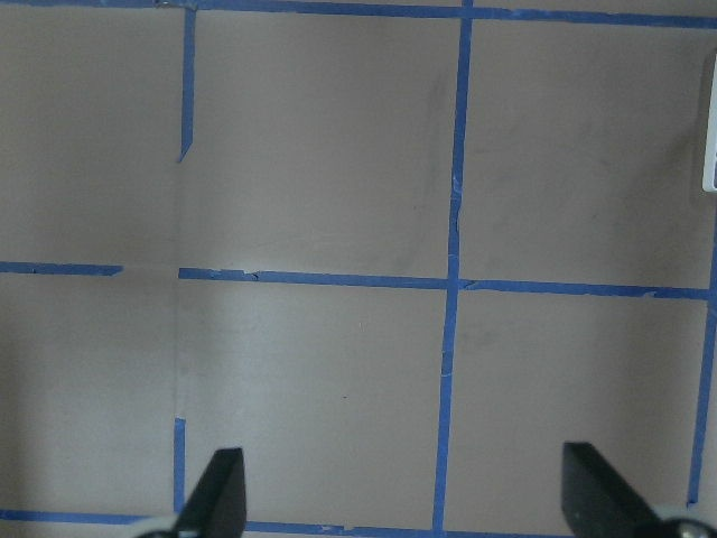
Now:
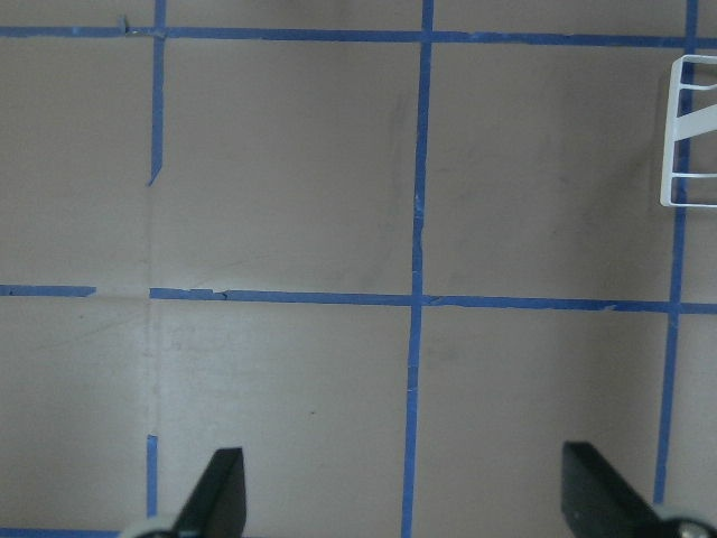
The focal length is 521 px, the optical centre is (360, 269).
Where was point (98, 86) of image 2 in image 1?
[127, 59]
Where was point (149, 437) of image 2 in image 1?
[176, 420]
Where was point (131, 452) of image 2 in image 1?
[157, 435]
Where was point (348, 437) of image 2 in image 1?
[380, 423]
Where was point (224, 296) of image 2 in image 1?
[255, 277]
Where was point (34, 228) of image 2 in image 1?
[59, 204]
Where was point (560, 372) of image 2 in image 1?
[597, 359]
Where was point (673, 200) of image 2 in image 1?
[715, 185]
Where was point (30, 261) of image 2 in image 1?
[55, 239]
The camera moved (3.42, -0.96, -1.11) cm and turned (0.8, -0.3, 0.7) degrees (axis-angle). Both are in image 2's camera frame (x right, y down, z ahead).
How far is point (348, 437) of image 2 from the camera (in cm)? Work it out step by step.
In image 1: (380, 423)
Lens distortion: small
Without the rotation = (380, 423) rotated by (-0.8, 0.3, -0.7) degrees = (385, 431)
Disparity in x = 385 - 348 = 37 px
Pixels from centre = 385 - 360 = 25 px
Depth = (focal length * move right - pixels from centre * move ahead) / disparity = (521 * 3.42 - 25 * (-1.11)) / 37 = (1781.82 - (-27.75)) / 37 = 1809.57 / 37 = 48.9 cm
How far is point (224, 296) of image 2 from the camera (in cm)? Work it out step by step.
In image 1: (255, 277)
Lens distortion: small
Without the rotation = (255, 277) rotated by (-0.8, 0.3, -0.7) degrees = (258, 286)
Disparity in x = 258 - 224 = 34 px
Pixels from centre = 258 - 360 = -102 px
Depth = (focal length * move right - pixels from centre * move ahead) / disparity = (521 * 3.42 - (-102) * (-1.11)) / 34 = (1781.82 - 113.22) / 34 = 1668.6 / 34 = 49.1 cm
